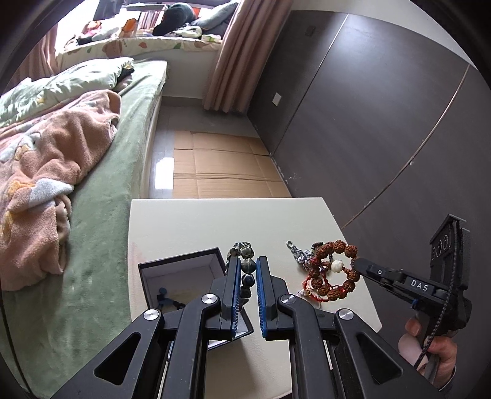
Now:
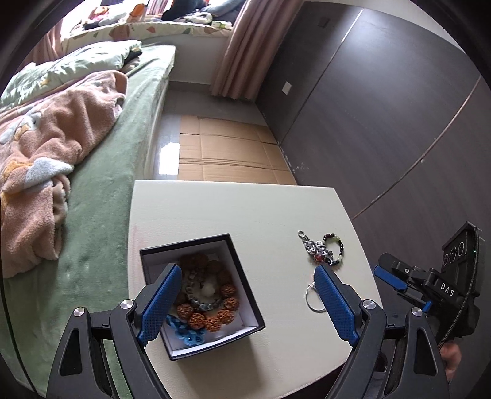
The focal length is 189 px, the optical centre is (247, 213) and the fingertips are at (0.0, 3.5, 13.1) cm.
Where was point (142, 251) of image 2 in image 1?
[140, 265]
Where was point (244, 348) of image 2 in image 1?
[237, 352]
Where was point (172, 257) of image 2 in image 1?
[168, 270]
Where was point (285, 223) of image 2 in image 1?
[274, 235]
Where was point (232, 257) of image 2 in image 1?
[222, 269]
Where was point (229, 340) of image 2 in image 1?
[220, 344]
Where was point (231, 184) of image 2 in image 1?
[224, 200]
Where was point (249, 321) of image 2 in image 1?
[239, 327]
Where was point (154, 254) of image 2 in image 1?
[152, 268]
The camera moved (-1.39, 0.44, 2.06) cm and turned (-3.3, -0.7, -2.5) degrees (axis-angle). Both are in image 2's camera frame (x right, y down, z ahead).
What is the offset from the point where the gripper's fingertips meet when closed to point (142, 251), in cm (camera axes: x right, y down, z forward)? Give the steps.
Same point in image 1: (140, 265)
Lens distortion: too large to triangulate
Depth ~ 16.5 cm
Right of the camera ~ -10.4 cm
Down from the camera ~ 3.8 cm
From the fingertips = (right, down, depth) - fingertips = (-10.4, 3.8, 16.5) - (0.0, 3.5, 13.1) = (-10.4, 0.3, 3.4) cm
Between the fingers? no
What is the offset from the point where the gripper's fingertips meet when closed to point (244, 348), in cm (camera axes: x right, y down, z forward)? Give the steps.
Same point in image 1: (237, 352)
Lens distortion: too large to triangulate
Depth ~ 19.2 cm
Right of the camera ~ -0.4 cm
Down from the camera ~ 16.8 cm
From the fingertips = (right, down, depth) - fingertips = (-0.4, 16.8, 19.2) - (0.0, 3.5, 13.1) = (-0.4, 13.3, 6.1) cm
Between the fingers? no
